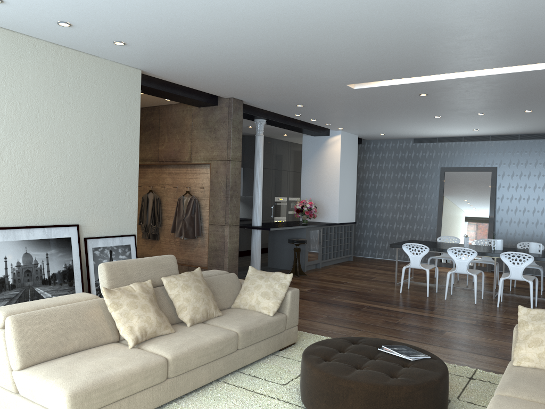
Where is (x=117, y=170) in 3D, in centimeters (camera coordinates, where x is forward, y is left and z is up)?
(553, 181, 40)

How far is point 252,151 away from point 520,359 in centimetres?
913

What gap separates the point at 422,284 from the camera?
8.48m

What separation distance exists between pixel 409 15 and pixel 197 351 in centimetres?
311

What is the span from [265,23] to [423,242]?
6.04 m

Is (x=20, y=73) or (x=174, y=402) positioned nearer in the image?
(x=174, y=402)

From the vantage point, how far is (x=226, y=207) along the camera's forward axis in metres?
7.30

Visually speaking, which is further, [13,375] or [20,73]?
[20,73]

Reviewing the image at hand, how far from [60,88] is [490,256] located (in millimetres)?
6444

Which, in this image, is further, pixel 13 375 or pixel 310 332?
pixel 310 332

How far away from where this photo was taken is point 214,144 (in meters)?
7.44

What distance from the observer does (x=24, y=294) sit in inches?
178

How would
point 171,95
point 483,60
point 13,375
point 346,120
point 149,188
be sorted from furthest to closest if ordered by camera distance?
point 346,120, point 149,188, point 171,95, point 483,60, point 13,375

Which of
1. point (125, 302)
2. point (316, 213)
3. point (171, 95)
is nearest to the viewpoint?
point (125, 302)

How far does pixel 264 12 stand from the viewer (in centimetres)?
382

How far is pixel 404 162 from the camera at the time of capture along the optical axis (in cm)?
1153

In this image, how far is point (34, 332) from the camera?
3076 millimetres

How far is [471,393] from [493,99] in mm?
4602

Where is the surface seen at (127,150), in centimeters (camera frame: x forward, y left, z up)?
(564, 173, 64)

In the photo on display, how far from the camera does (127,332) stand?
3431 millimetres

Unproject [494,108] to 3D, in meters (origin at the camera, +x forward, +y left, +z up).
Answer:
(7.47, -3.51, 1.51)

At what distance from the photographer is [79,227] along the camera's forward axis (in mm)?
5141

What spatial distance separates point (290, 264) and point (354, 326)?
13.4 ft
